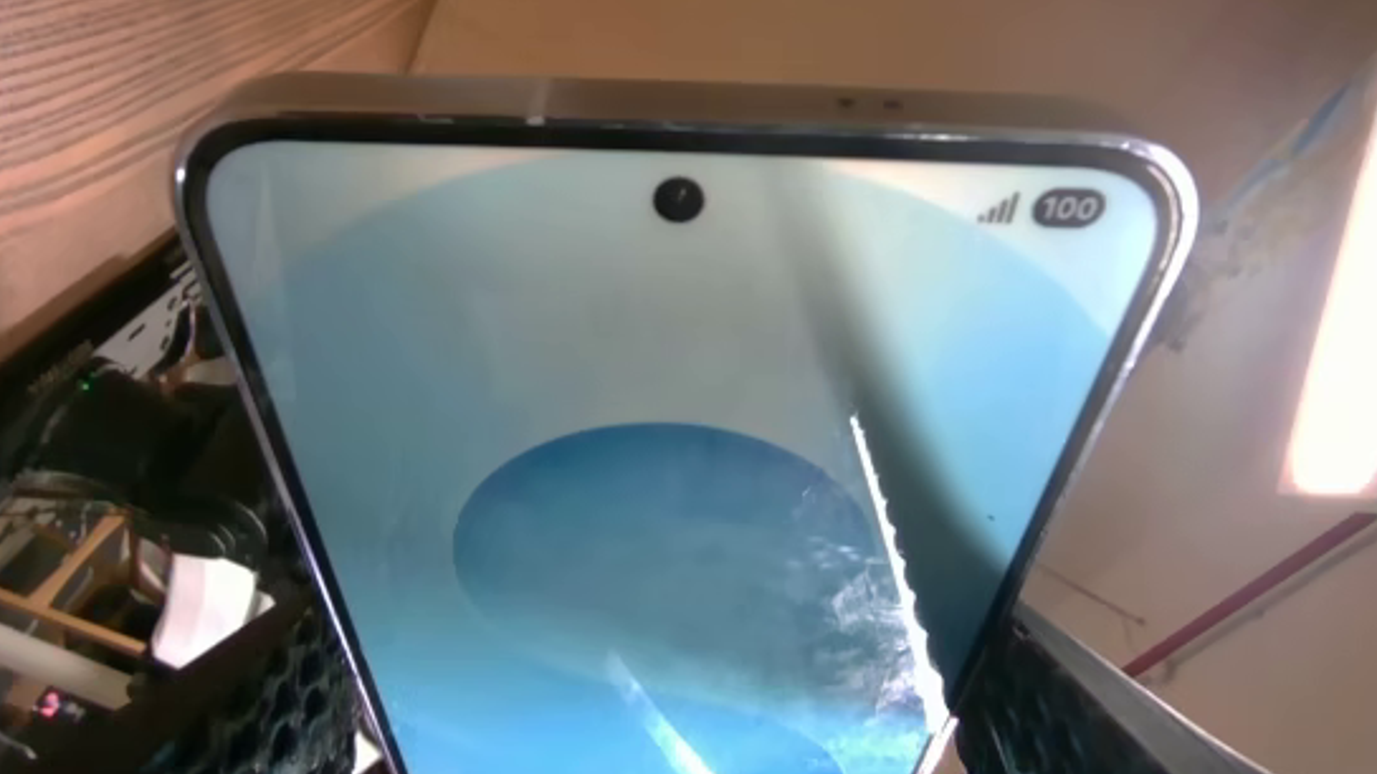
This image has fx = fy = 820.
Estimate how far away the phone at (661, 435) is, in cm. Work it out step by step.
Physical size ≈ 7.0 cm
Endpoints: (259, 428), (1087, 444)
Size in pixels = √((1087 − 259)² + (444 − 428)²) = 828 px
Distance = focal length × physical size ÷ size in pixels = 820 × 7.0 ÷ 828 = 6.9 cm
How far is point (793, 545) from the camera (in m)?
0.076
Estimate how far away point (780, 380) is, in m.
0.067
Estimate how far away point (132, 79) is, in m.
0.399
